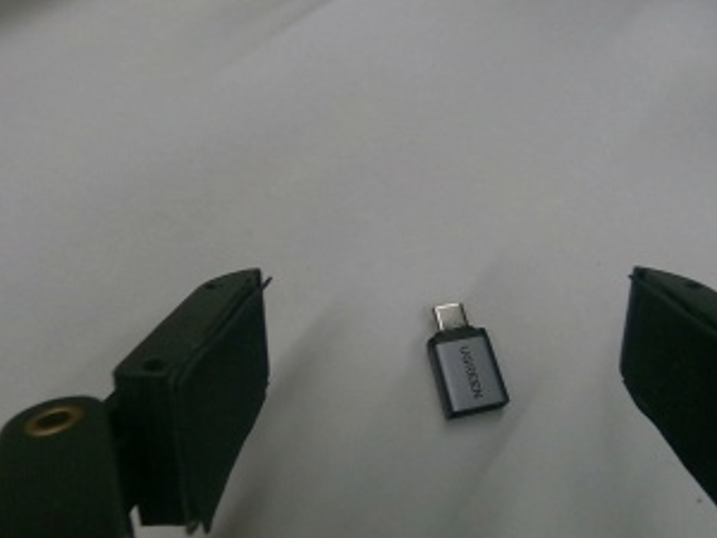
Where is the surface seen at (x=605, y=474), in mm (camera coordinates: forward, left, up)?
(112, -55, -46)

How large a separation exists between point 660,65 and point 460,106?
0.272 ft

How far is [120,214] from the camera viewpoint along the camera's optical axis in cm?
14.1

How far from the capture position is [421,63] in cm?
17.7

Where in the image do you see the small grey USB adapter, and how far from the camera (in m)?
[467,369], 0.117 m

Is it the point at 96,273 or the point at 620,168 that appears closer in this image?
the point at 96,273

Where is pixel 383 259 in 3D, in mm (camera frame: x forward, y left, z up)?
(137, -7, 3)

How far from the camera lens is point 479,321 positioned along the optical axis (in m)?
0.129

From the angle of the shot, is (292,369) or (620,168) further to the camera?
(620,168)

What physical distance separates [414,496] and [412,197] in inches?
3.11

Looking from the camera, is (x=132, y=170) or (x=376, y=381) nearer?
(x=376, y=381)

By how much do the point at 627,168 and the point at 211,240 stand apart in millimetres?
127

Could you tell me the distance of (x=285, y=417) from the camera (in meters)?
0.116

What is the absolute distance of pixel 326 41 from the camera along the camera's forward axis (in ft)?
0.590

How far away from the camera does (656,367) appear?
0.083m

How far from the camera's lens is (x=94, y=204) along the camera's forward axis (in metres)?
0.142

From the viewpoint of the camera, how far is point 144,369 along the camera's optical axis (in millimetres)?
65

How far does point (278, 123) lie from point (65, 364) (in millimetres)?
87
